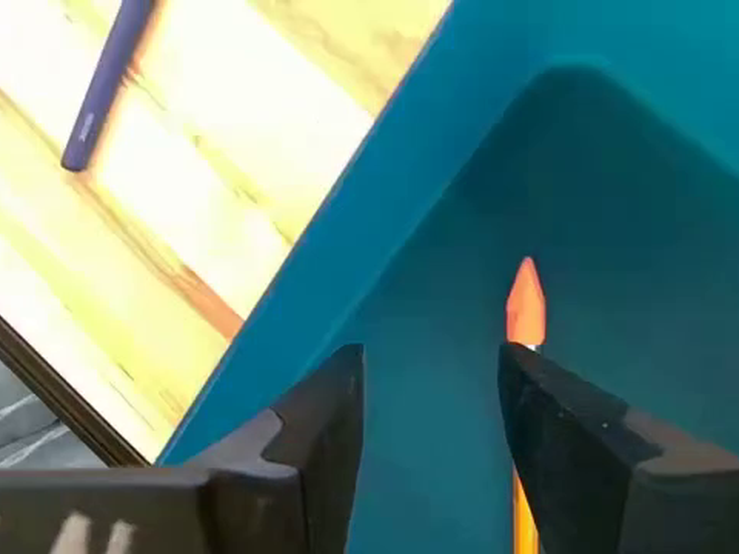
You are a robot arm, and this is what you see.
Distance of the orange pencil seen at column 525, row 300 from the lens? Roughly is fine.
0.15 m.
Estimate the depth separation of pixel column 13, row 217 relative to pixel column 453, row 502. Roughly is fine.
0.04 m.
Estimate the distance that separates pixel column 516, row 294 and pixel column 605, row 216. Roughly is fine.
0.03 m.
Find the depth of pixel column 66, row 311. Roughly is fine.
0.22 m.
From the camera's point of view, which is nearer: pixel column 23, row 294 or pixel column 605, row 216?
Pixel column 605, row 216.
